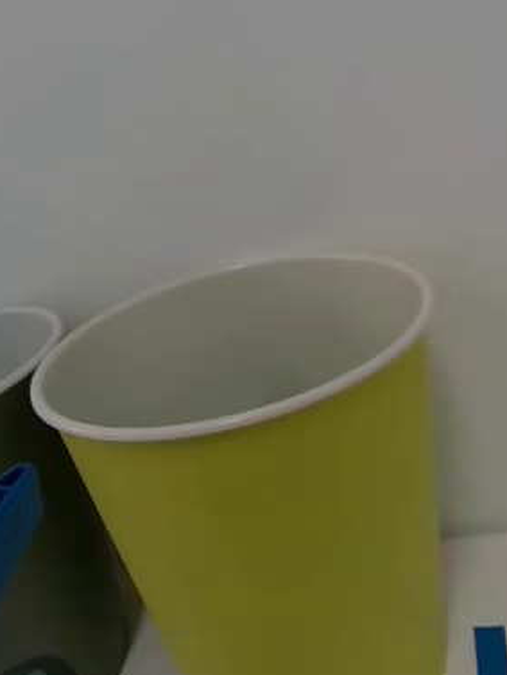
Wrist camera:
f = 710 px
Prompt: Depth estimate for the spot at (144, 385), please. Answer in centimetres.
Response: Roughly 44.1 centimetres from the viewpoint.

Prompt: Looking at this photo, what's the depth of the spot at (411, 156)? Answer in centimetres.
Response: I'd estimate 41.2 centimetres.

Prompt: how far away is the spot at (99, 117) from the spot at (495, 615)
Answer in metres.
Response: Somewhere around 0.405 metres.

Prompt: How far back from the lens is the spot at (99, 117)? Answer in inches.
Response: It's about 17.3 inches away.

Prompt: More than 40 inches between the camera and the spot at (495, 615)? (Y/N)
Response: N.

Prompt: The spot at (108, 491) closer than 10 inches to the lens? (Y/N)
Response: N.

